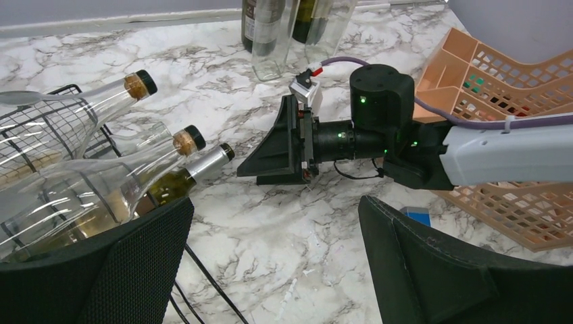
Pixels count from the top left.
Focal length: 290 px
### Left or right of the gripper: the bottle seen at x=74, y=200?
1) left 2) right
1

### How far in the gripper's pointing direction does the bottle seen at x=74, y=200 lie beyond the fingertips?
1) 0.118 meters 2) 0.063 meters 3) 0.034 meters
2

